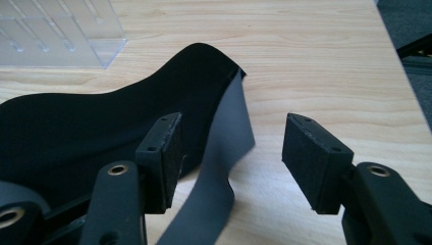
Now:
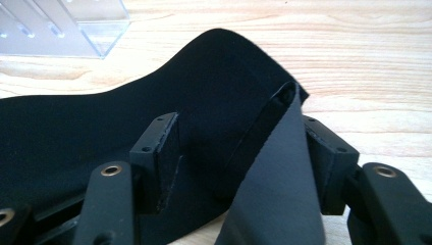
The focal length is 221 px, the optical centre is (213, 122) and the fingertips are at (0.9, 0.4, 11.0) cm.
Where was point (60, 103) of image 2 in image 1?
[73, 101]
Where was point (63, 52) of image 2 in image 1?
[72, 63]
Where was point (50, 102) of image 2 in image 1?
[63, 99]
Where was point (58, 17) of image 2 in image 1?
[73, 36]
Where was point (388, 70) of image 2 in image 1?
[317, 72]
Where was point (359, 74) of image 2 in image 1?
[297, 74]
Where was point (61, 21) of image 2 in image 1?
[75, 39]
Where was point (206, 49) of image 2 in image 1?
[189, 59]
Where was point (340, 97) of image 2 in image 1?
[284, 90]
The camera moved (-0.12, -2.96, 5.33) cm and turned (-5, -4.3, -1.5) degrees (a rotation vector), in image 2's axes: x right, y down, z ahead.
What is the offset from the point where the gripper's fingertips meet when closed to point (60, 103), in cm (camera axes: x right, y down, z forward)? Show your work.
Same point in image 1: (73, 101)
Lens distortion: small
Without the rotation = (73, 101) rotated by (5, 4.3, 1.5) degrees = (94, 79)
Shift in x = 94 - 60 = 34 px
Pixels from centre = 94 - 213 = -119 px
Depth = (focal length * move right - pixels from centre * move ahead) / shift = (221 * (-0.12) - (-119) * 5.33) / 34 = (-26.52 - (-634.27)) / 34 = 607.75 / 34 = 17.9 cm
Right of the camera = (x - centre x) * depth / focal length = (60 - 213) * 17.9 / 221 = -12.4 cm
Down from the camera = (y - centre y) * depth / focal length = (103 - 122) * 17.9 / 221 = -1.5 cm
From the fingertips = (right, down, depth) - fingertips = (-12.4, -1.5, 17.9) - (0.9, 0.4, 11.0) = (-13.3, -1.9, 6.9) cm
Between the fingers? no
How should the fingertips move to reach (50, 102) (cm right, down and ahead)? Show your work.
Same point in image 1: (63, 99)
Lens distortion: small
Without the rotation = (63, 99) rotated by (5, 4.3, 1.5) degrees = (85, 77)
Shift in x = 85 - 50 = 35 px
Pixels from centre = 85 - 213 = -128 px
Depth = (focal length * move right - pixels from centre * move ahead) / shift = (221 * (-0.12) - (-128) * 5.33) / 35 = (-26.52 - (-682.24)) / 35 = 655.72 / 35 = 18.7 cm
Right of the camera: about -14.0 cm
Down from the camera: about -1.7 cm
From the fingertips = (right, down, depth) - fingertips = (-14.0, -1.7, 18.7) - (0.9, 0.4, 11.0) = (-14.9, -2.1, 7.7) cm
Between the fingers? no
